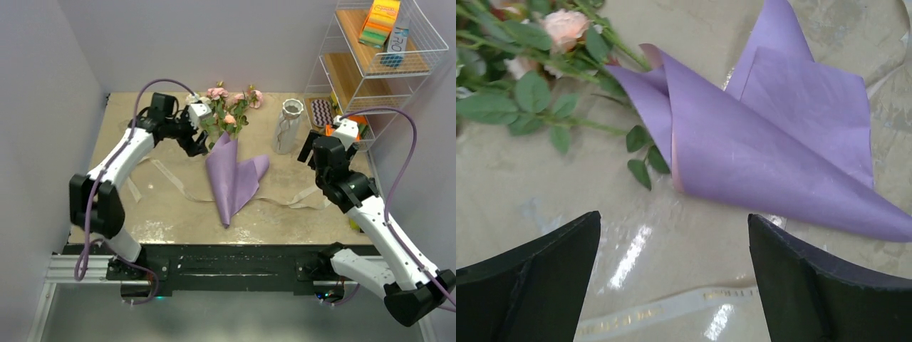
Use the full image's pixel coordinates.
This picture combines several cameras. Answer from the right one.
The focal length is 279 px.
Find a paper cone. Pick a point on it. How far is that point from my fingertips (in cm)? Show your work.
Where the fingertips would meet: at (673, 219), depth ≈ 14.8 cm
Paper cone: at (755, 157), depth ≈ 26.2 cm
Ahead = object depth − fingertip depth = 26.2 − 14.8 = 11.4 cm
Right of the fingertips ≈ 7.1 cm
Down from the fingertips ≈ -4.0 cm
Distance = √(ahead² + right² + down²) = √(11.4² + 7.1² + (-4.0)²) = 14.0 cm
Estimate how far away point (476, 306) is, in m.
0.061
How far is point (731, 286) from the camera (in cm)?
32.3
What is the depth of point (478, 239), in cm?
32.9
